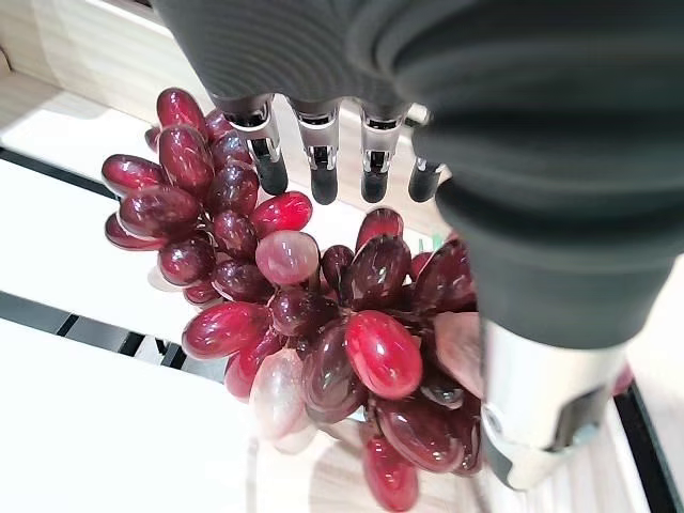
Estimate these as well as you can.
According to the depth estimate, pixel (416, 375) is 0.09 meters from the camera.
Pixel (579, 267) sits 0.05 meters from the camera.
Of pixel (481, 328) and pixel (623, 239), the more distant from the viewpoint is pixel (481, 328).
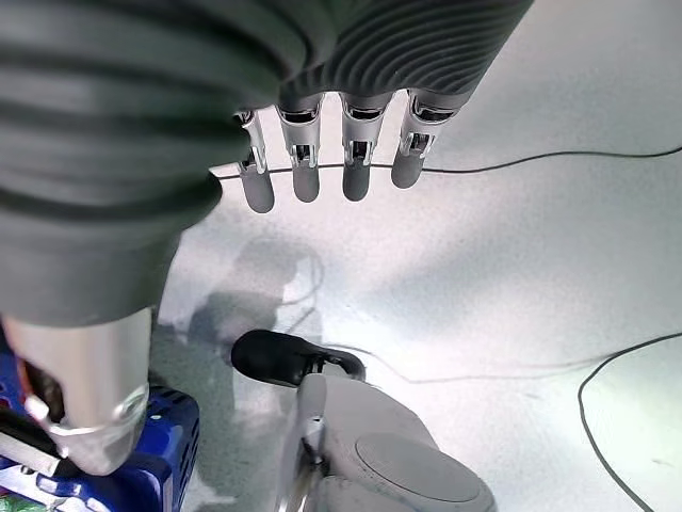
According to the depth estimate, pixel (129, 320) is 0.07 meters from the camera.
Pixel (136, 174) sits 0.04 meters from the camera.
